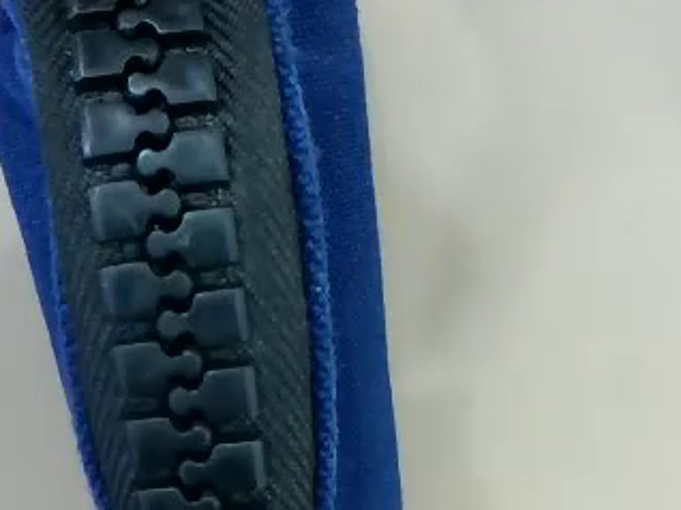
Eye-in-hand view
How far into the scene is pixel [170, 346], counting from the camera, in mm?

74

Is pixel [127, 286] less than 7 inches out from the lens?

Yes.

